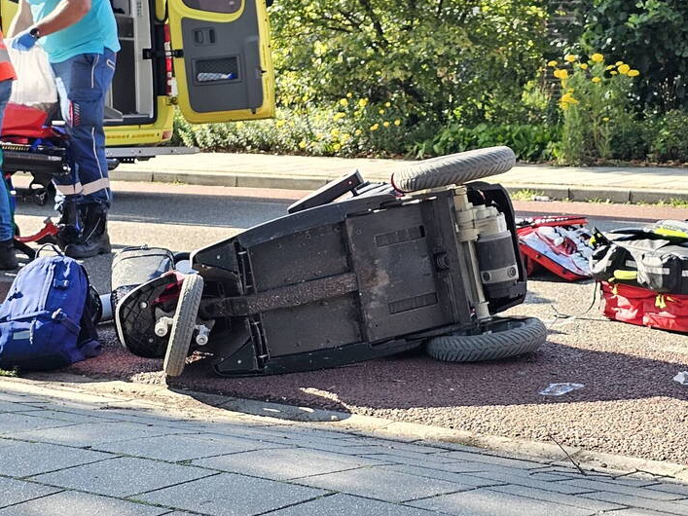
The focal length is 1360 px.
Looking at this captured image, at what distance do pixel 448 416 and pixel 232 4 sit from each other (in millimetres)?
7780

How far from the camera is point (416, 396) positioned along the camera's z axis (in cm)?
571

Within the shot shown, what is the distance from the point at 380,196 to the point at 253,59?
6.84m

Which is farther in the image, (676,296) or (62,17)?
(62,17)

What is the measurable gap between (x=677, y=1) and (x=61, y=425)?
1221 cm

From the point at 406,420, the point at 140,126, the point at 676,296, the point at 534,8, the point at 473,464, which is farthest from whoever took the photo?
the point at 534,8

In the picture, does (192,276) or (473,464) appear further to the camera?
(192,276)

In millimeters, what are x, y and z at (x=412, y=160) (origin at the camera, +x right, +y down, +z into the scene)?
(783, -1123, 15633)

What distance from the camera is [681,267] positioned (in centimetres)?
663

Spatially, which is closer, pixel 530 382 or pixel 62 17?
pixel 530 382

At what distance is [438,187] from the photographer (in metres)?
6.06

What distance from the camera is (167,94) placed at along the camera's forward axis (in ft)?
41.5

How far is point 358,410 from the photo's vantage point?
5.56 m

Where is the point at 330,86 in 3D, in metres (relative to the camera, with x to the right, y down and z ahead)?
(-0.17, -2.10, 16.68)

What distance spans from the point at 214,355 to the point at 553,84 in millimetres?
11624

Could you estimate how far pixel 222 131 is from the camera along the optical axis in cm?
1741

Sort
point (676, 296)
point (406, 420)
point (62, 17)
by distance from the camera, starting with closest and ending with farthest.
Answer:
1. point (406, 420)
2. point (676, 296)
3. point (62, 17)

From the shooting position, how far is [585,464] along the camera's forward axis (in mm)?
4789

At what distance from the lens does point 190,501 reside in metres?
3.55

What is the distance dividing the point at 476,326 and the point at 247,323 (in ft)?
3.44

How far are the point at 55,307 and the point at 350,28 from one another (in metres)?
10.8

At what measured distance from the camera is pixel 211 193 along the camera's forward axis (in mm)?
13722

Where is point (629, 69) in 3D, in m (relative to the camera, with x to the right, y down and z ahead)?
(3.17, -2.10, 15.06)
